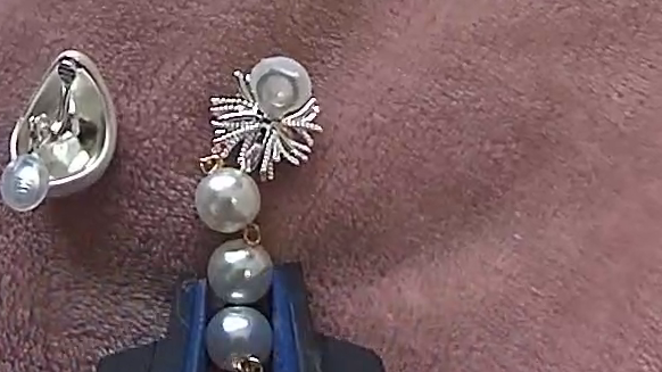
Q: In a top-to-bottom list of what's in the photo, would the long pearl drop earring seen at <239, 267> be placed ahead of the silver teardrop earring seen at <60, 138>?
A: no
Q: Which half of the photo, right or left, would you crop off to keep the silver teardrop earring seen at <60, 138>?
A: right
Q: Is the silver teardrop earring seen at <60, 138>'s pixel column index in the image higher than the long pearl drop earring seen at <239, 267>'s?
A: no
